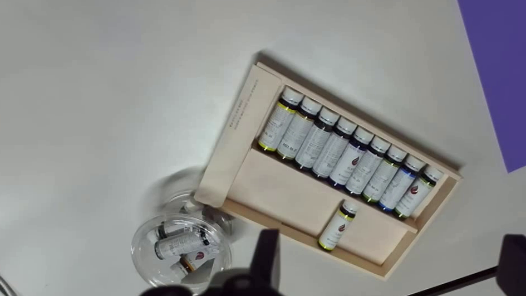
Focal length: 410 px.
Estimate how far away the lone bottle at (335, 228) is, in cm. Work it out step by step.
Real size ~ 7.6 cm
Endpoints: (322, 249), (352, 203)
Size in the image = sqrt((352 - 322)**2 + (249 - 203)**2) = 55 px
Depth = focal length * real size / size in the image = 410 * 7.6 / 55 = 56.7 cm
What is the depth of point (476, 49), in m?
0.458
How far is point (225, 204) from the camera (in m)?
0.518
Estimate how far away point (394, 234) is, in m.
0.563
